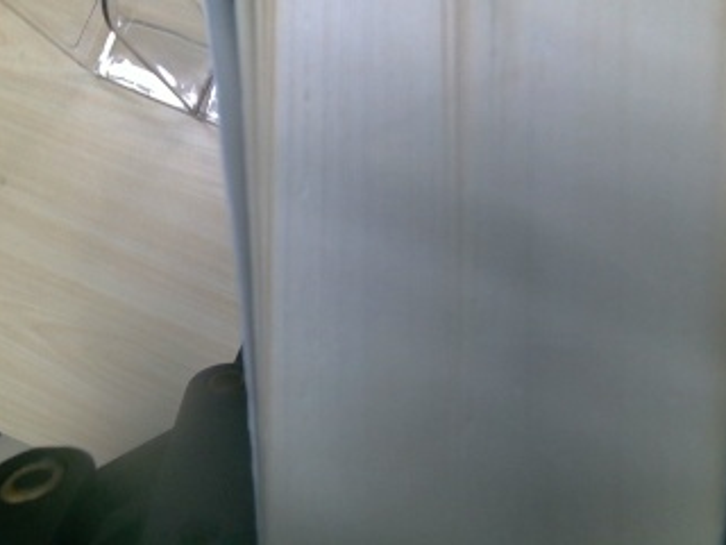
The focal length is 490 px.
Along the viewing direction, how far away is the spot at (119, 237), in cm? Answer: 31.3 centimetres
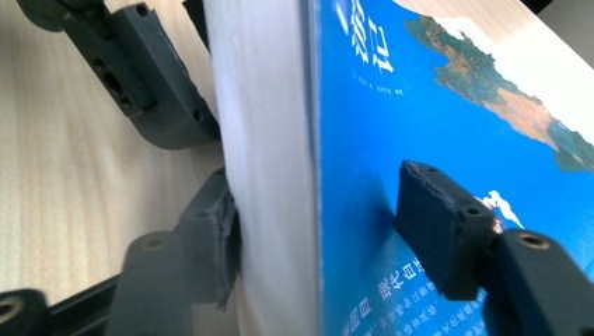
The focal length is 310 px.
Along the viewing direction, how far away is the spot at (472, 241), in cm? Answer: 6.9 centimetres
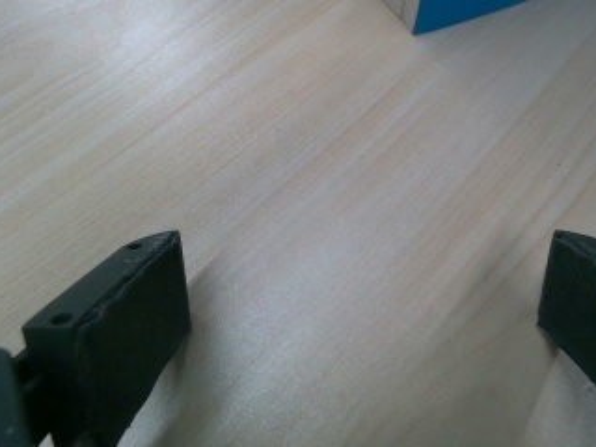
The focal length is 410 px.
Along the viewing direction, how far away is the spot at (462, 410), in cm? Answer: 9.2 centimetres
